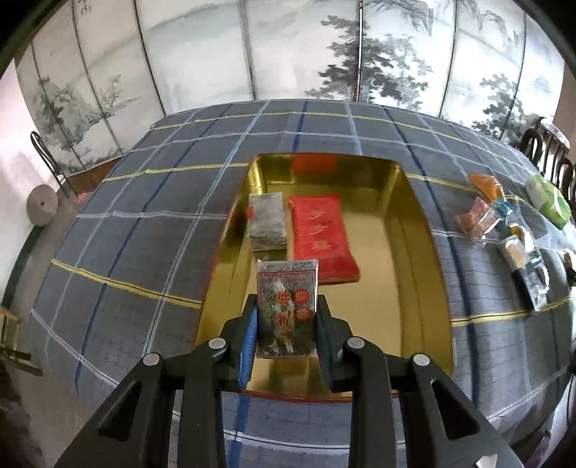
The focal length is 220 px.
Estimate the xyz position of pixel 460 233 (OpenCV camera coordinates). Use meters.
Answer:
(0.221, -0.014, 0.220)

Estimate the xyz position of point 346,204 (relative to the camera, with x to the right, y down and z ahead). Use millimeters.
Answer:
(70, -48, 256)

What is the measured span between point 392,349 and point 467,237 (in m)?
0.181

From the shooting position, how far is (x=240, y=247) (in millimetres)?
217

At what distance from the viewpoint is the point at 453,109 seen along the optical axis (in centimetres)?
77.2

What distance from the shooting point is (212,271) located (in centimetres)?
15.5

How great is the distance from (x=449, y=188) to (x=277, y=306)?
1.077 feet

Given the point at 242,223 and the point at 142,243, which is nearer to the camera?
the point at 242,223

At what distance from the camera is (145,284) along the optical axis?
8.14 inches

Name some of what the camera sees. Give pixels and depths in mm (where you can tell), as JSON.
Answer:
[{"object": "grey wrapped block", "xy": [266, 226], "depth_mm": 205}, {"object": "gold tray", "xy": [410, 288], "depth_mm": 187}, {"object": "blue-grey plaid tablecloth", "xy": [144, 223], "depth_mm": 263}, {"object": "green tissue pack", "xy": [549, 202]}]

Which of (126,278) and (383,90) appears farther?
(383,90)

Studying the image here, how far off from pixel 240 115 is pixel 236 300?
1.466 feet

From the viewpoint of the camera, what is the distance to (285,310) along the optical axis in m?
0.100

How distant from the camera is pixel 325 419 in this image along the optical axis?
129 millimetres

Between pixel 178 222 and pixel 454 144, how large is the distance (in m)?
0.573

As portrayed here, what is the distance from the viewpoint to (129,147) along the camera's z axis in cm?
108.7

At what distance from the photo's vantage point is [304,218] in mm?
226

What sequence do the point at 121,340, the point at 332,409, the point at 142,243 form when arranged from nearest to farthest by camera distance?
the point at 332,409 → the point at 121,340 → the point at 142,243
